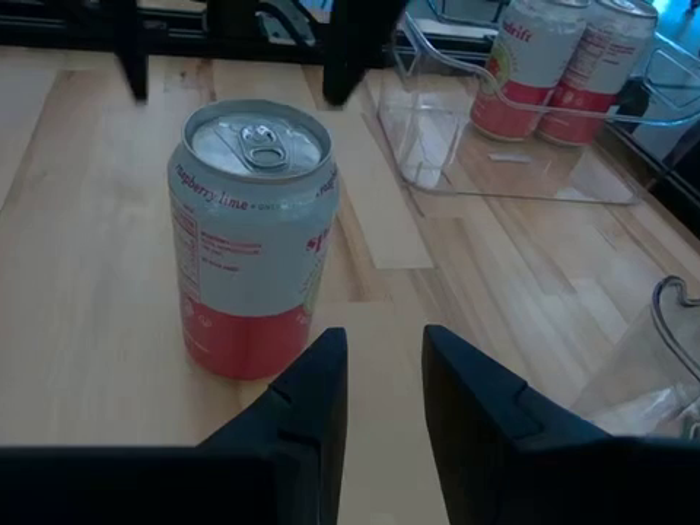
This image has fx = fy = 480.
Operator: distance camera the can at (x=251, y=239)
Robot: 169 mm
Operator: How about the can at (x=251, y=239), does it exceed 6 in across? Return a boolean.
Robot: False
